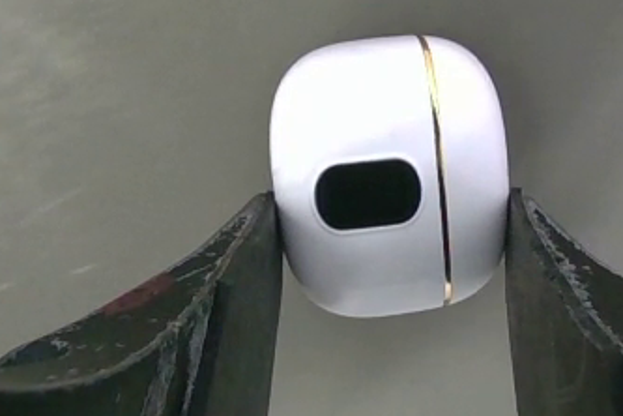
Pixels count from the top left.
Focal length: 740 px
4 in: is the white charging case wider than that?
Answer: nope
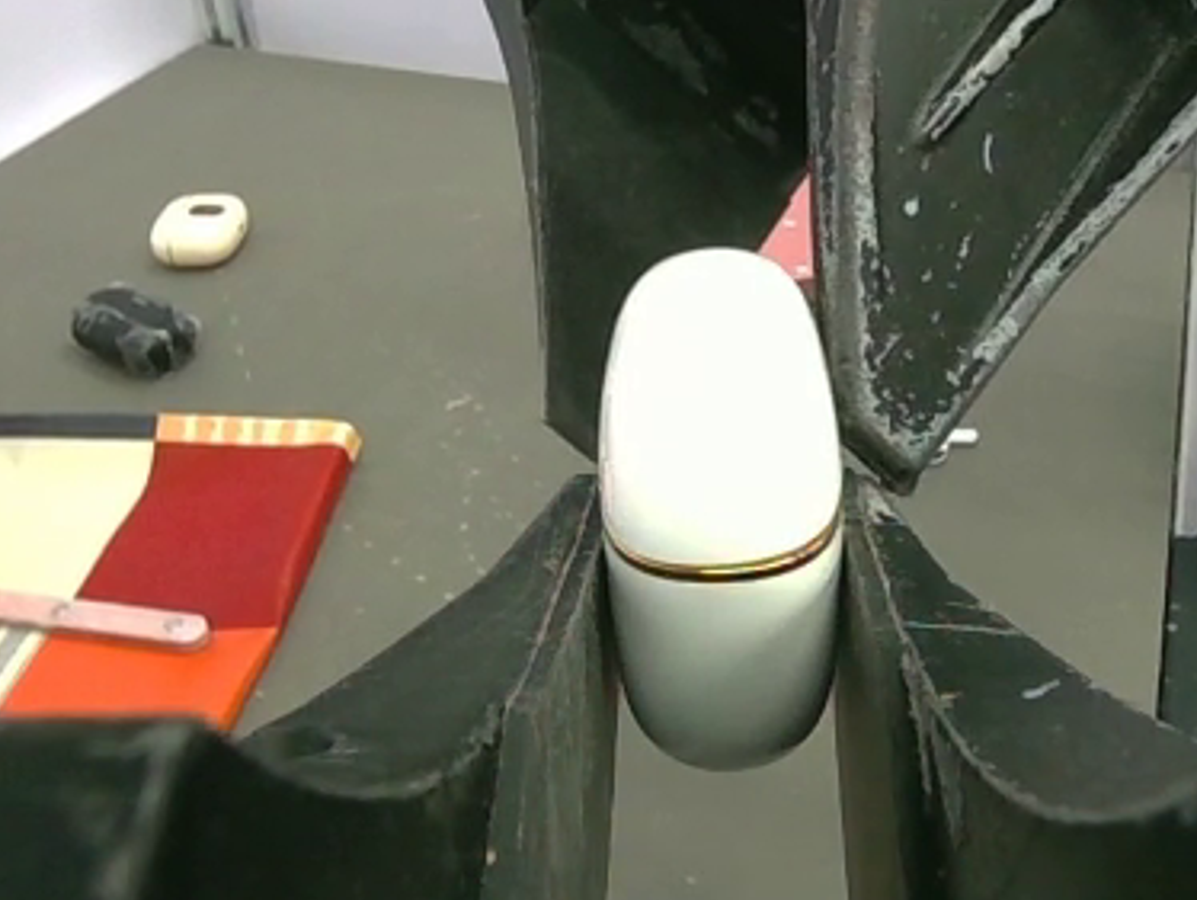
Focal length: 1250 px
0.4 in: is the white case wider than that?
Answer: yep
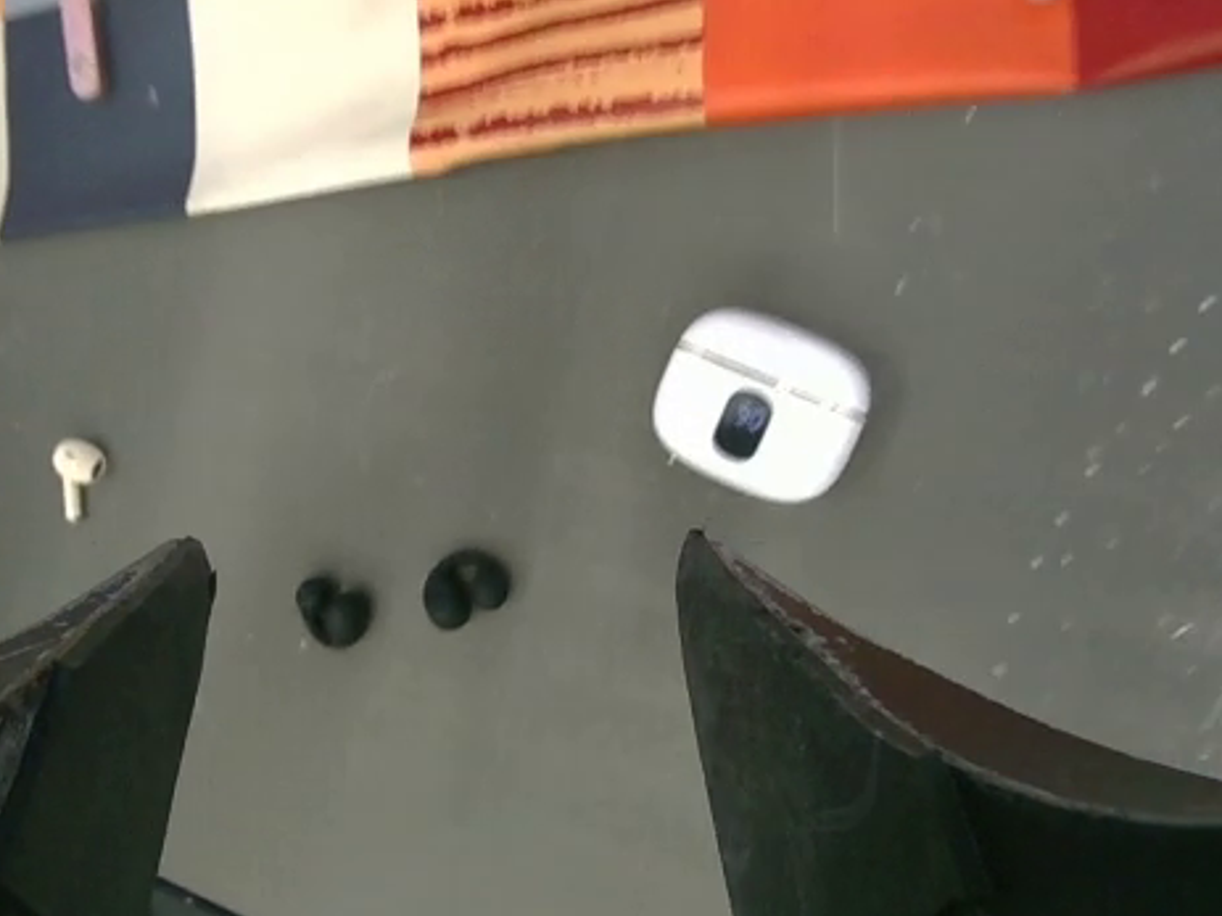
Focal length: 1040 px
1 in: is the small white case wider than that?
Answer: yep
